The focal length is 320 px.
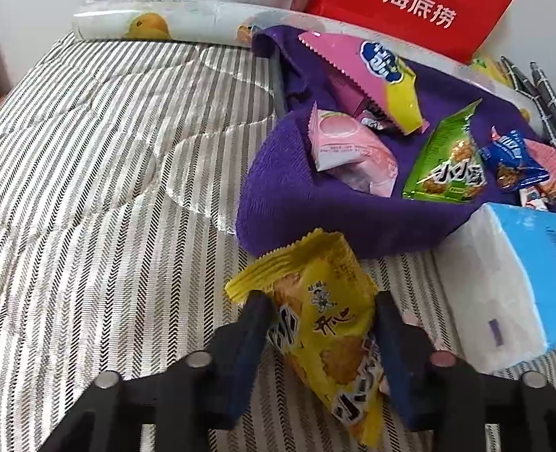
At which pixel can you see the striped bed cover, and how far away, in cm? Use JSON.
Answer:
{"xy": [93, 196], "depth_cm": 15.7}

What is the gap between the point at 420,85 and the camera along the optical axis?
29.5cm

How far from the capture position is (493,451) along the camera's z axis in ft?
0.37

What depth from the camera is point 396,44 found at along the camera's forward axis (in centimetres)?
28.0

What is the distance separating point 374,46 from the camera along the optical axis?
19.9 cm

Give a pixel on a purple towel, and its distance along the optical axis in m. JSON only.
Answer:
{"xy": [284, 191], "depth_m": 0.142}

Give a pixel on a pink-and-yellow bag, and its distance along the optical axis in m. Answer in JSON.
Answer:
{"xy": [376, 78], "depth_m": 0.193}

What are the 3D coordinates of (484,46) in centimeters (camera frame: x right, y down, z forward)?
(35.8, -32.4, 40.9)

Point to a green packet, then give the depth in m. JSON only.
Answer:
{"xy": [454, 165], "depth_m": 0.185}

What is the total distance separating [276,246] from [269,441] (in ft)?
0.30

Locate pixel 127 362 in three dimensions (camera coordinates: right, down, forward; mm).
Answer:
(-67, 58, 117)

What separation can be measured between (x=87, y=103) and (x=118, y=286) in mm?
154

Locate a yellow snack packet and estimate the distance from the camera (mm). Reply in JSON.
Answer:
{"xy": [309, 268], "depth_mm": 116}

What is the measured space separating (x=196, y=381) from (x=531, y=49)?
70.7 cm

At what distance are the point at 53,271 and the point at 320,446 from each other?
0.485 feet

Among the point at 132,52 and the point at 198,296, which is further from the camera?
the point at 132,52

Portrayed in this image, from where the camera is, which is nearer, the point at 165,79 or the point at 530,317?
the point at 530,317

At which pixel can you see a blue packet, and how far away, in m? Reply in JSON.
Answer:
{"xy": [513, 160], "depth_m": 0.229}

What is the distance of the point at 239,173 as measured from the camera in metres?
0.19

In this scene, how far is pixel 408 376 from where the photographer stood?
70 mm

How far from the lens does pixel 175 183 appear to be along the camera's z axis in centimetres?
17.5

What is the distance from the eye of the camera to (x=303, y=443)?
0.361ft

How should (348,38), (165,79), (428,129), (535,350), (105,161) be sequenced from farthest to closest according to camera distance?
(428,129)
(165,79)
(348,38)
(105,161)
(535,350)
